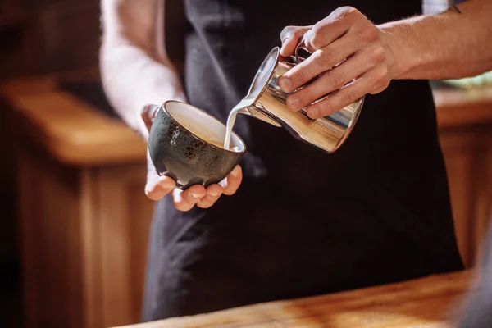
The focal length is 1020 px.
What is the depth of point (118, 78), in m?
1.215
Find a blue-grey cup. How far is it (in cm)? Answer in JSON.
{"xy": [191, 146], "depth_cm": 95.6}
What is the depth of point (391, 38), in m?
0.984
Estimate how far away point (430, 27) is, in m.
1.027
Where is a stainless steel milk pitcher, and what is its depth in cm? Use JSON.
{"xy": [290, 120], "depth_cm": 97.4}
